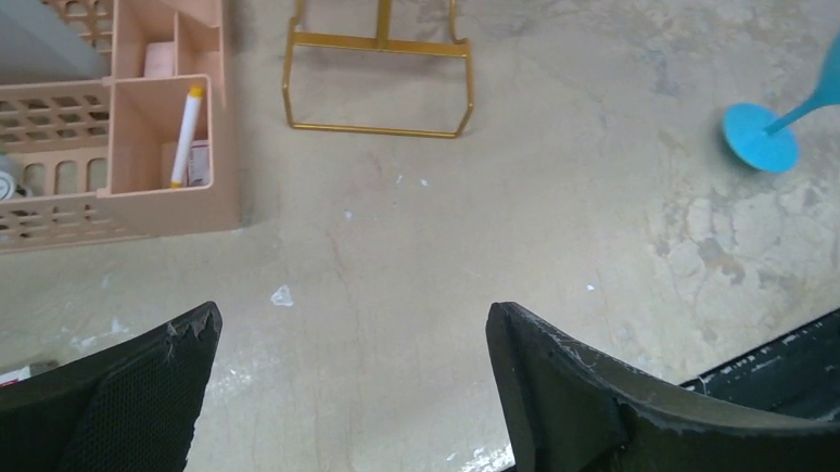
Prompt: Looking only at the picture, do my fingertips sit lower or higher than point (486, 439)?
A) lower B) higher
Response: B)

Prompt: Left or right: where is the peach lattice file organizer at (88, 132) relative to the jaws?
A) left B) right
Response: A)

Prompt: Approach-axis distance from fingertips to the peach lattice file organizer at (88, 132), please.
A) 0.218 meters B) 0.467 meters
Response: A)

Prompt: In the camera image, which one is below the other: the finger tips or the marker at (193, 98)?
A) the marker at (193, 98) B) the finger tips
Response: B)

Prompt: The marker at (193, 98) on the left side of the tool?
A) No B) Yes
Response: B)

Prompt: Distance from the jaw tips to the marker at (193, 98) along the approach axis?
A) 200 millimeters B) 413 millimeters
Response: A)

